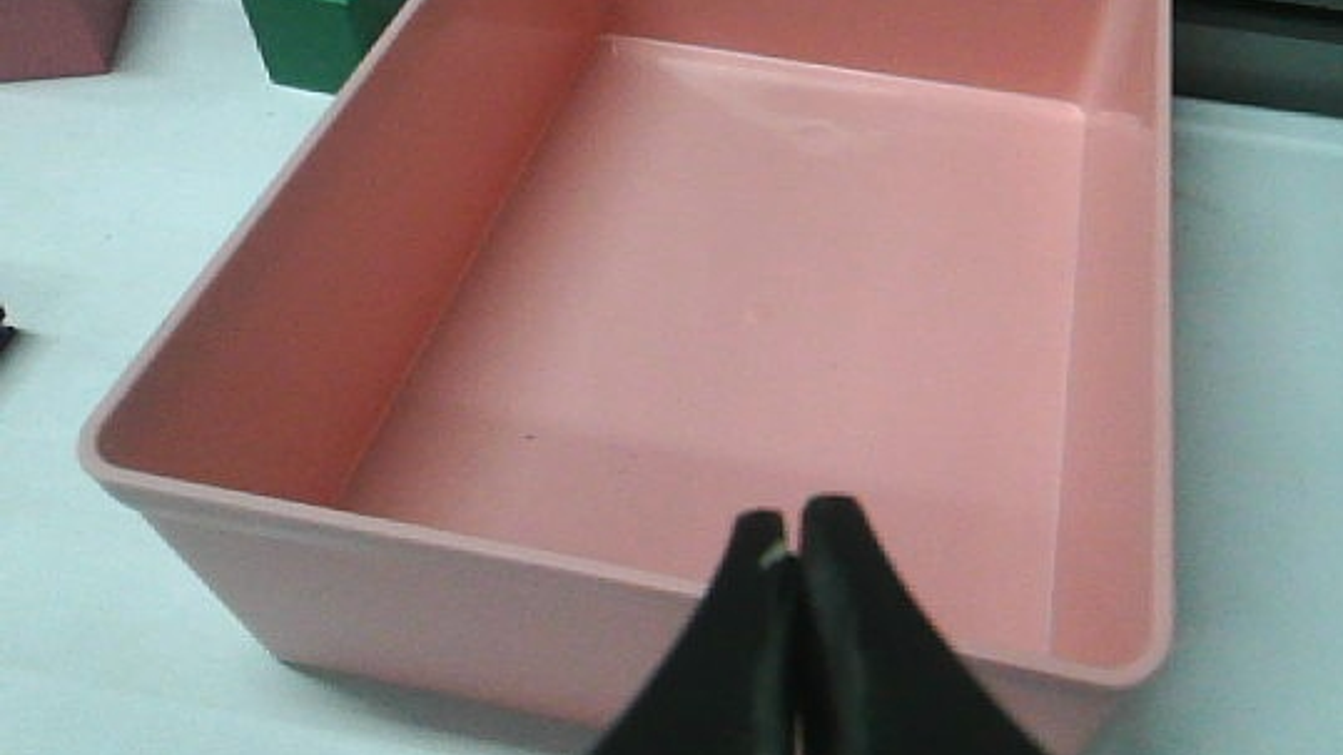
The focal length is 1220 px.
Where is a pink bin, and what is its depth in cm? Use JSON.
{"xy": [738, 185], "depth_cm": 48.2}
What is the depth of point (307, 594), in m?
0.297
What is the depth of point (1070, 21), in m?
0.496
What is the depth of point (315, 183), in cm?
34.4
